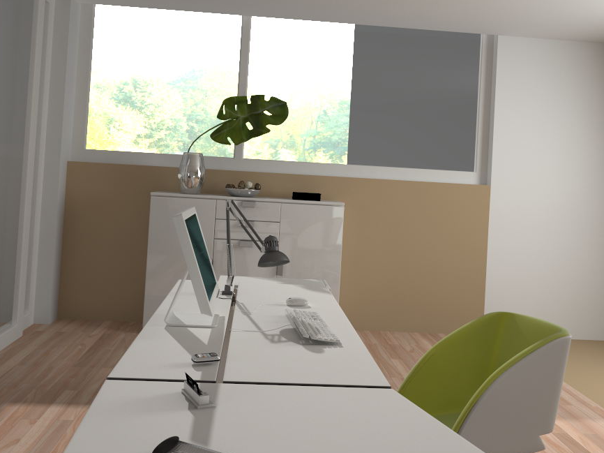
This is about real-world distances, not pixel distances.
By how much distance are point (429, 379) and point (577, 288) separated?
12.3ft

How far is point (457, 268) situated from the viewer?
540 cm

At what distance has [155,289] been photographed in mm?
4842

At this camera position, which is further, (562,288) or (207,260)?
(562,288)

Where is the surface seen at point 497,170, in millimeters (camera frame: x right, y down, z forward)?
(1713, -489, 5348)

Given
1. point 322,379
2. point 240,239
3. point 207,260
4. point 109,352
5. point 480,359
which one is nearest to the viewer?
point 322,379

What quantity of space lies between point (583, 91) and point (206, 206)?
3.45 m

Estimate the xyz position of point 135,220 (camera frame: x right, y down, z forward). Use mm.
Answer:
(-1391, -50, 5160)

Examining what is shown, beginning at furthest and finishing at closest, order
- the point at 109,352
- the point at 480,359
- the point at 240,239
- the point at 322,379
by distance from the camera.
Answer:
the point at 240,239 > the point at 109,352 > the point at 480,359 > the point at 322,379

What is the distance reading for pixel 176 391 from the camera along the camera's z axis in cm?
168

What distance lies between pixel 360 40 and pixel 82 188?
8.81 ft

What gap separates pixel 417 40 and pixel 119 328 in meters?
3.50

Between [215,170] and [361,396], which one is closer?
[361,396]

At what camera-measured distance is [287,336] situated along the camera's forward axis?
2297 mm

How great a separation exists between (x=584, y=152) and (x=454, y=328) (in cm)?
193

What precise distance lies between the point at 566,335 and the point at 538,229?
11.6 feet

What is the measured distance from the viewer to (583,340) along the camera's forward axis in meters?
5.49

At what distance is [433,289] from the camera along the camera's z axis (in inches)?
213

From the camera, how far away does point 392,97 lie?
5.34 metres

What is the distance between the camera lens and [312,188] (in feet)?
17.2

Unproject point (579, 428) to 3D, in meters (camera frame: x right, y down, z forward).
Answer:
(1.51, 1.09, 3.48)

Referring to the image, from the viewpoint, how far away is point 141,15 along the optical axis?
512 cm

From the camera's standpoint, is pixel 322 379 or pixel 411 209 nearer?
pixel 322 379
